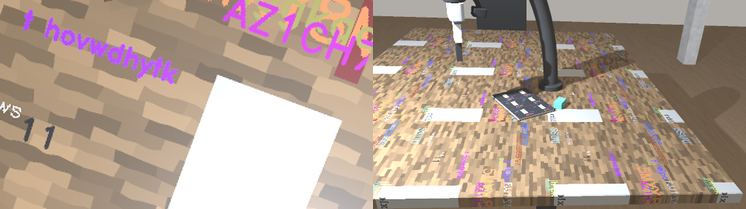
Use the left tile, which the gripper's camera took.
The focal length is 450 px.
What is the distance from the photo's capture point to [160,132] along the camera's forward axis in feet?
0.962

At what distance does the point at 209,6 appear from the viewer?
285mm

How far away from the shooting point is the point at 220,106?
0.949 ft

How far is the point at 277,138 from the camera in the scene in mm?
288

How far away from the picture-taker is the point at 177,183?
29.5cm

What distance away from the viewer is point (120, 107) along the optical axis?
11.57 inches

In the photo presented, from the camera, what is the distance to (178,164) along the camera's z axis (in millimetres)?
294

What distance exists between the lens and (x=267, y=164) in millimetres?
290

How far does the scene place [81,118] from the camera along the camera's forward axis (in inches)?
11.67
